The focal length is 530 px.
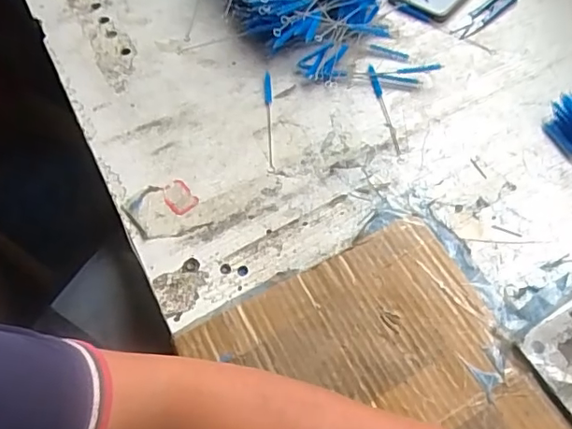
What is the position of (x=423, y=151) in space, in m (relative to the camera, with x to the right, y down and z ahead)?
(0.130, -0.059, 0.485)

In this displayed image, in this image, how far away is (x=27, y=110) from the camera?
4.188ft

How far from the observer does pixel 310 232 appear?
45.4 cm

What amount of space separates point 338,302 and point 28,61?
1232mm

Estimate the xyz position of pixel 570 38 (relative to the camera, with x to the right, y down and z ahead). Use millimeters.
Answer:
(312, -192, 548)

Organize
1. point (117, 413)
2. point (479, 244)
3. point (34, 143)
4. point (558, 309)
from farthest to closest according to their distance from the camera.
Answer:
point (34, 143)
point (479, 244)
point (558, 309)
point (117, 413)

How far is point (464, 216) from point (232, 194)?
206 millimetres

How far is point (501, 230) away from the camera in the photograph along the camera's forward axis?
0.433 metres

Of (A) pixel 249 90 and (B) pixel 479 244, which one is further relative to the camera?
(A) pixel 249 90

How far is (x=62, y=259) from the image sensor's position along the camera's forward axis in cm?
117.0

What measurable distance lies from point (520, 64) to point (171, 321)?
1.406ft

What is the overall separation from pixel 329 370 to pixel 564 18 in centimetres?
47.2

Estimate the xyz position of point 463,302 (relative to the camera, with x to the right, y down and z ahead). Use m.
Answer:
(0.137, 0.068, 0.396)

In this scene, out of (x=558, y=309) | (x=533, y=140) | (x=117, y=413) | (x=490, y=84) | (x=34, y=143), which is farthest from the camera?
(x=34, y=143)

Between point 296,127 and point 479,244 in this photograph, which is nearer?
point 479,244

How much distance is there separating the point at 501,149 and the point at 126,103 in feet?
1.249

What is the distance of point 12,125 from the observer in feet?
4.193

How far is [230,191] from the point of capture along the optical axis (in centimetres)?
48.6

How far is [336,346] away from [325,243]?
0.091 meters

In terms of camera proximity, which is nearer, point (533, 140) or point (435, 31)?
point (533, 140)

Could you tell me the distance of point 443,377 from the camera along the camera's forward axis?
0.370 metres

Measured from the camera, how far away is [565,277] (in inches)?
15.78

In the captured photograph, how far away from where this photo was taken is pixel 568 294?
0.388 meters
